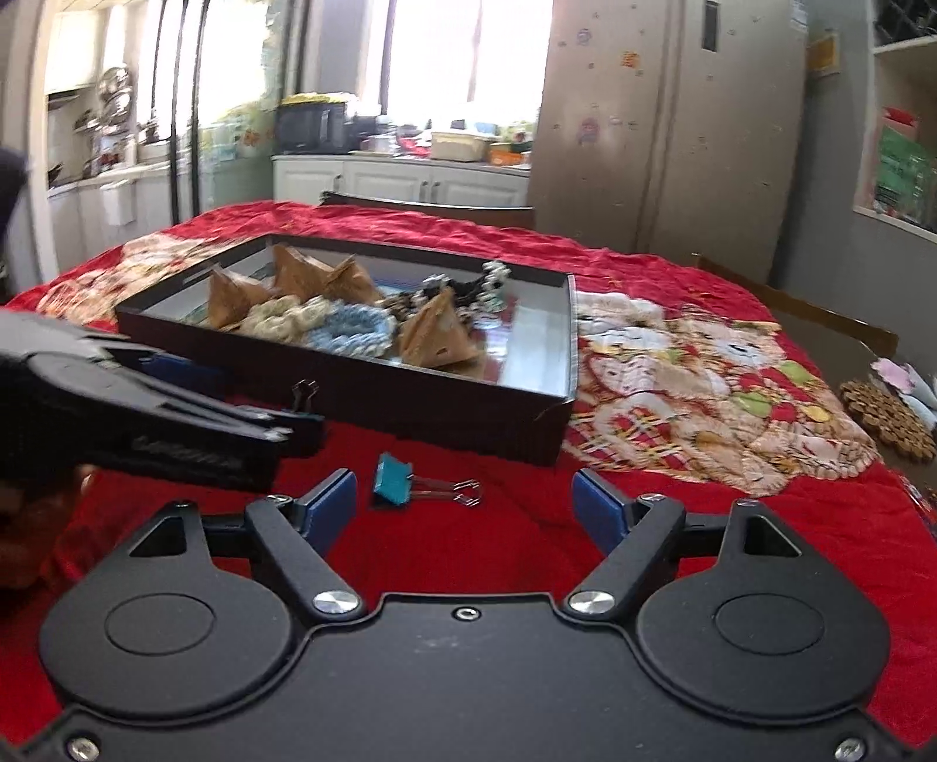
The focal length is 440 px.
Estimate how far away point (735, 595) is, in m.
0.051
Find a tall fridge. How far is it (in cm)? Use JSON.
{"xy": [668, 133], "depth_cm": 115.7}
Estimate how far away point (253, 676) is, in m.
0.037
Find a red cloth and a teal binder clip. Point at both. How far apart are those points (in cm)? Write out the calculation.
Red cloth: at (522, 541), depth ≈ 17.4 cm
Teal binder clip: at (395, 480), depth ≈ 19.3 cm
Difference in the image plane ≈ 6.0 cm
Depth difference = 19.3 - 17.4 = 1.9 cm
Straight-line distance = √(difference in the image plane² + depth difference²) = √(6.0² + 1.9²) = 6.3 cm
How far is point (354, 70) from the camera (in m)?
1.986
